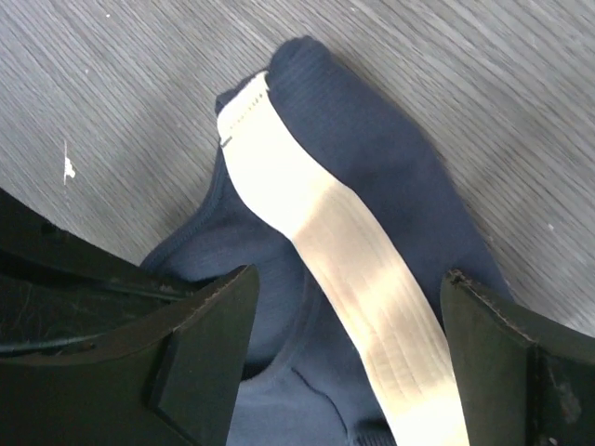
gripper tip distance to the navy cloth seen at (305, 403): 2.5 inches.
